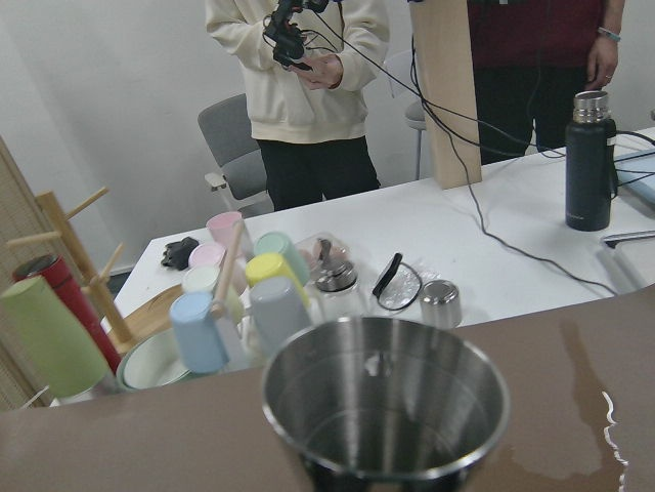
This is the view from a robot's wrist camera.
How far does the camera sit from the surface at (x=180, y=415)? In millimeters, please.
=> 492 mm
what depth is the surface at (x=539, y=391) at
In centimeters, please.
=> 42.5 cm
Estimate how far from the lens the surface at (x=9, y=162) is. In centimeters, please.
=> 144.6 cm
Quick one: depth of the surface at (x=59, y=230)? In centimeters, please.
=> 68.9 cm
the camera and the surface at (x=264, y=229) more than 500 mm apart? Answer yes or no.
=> yes
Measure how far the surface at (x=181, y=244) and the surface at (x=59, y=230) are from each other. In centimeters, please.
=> 34.1 cm
